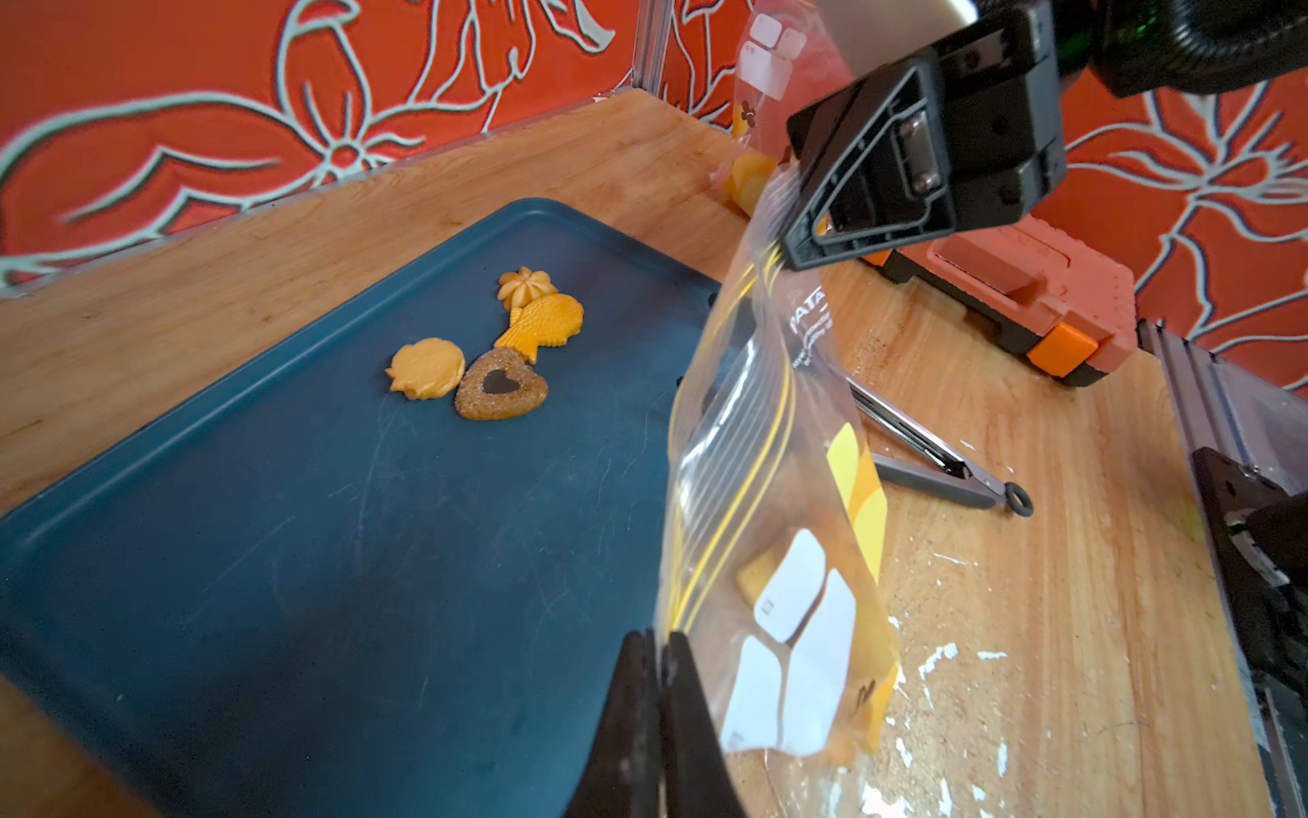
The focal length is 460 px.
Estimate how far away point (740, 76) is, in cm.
45.2
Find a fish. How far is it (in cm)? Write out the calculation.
Pixel: (547, 322)
Edge pixels: (506, 348), (577, 301)
Size in pixels = sqrt((577 - 506)^2 + (348 - 301)^2) = 85 px
Real size: about 5.8 cm
Depth = focal length * real size / size in pixels = 460 * 5.8 / 85 = 31.4 cm
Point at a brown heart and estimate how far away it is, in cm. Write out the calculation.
Pixel: (501, 390)
Edge pixels: (470, 419), (527, 364)
Size in pixels = sqrt((527 - 470)^2 + (419 - 364)^2) = 79 px
Real size: about 4.6 cm
Depth = focal length * real size / size in pixels = 460 * 4.6 / 79 = 26.8 cm
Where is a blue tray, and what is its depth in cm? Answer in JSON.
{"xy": [324, 598], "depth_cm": 20.0}
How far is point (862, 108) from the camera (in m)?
0.171
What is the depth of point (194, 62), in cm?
30.4
